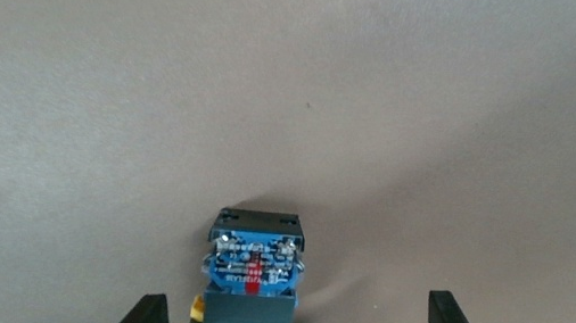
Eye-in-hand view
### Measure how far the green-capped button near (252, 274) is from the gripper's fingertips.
0.8 inches.

